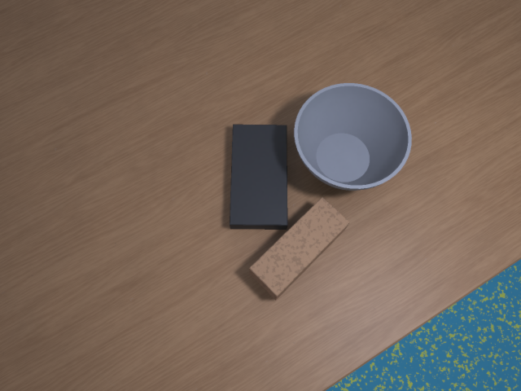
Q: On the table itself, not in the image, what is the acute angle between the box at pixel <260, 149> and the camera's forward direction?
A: 1 deg
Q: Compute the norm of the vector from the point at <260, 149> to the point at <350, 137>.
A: 11.9 centimeters
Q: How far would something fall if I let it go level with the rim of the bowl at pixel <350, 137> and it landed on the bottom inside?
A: 6.5 centimeters
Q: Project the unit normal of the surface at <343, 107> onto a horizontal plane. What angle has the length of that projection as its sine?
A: 65 deg
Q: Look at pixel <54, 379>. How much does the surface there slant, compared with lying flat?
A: 0 deg
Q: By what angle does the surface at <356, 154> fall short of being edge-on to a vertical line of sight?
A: 90 deg
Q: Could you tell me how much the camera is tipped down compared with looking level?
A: 71 deg
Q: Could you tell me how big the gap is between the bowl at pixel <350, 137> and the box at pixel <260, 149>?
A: 2.2 centimeters
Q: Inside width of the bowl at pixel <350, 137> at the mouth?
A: 12.5 centimeters
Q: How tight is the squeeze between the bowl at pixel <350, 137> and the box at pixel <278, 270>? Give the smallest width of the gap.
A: 1.5 centimeters
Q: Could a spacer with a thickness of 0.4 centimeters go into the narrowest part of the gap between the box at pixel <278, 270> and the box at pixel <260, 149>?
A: yep
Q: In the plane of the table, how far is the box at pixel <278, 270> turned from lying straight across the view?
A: 45 deg
